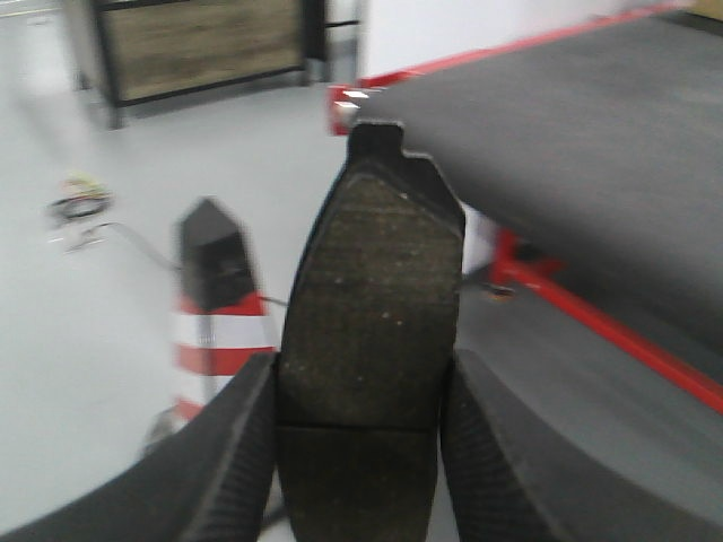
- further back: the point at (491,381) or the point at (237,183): point at (237,183)
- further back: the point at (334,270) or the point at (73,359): point at (73,359)
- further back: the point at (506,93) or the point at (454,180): point at (506,93)
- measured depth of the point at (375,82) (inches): 43
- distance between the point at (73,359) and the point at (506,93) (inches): 55
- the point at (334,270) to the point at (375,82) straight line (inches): 41
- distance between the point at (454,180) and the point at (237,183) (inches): 72
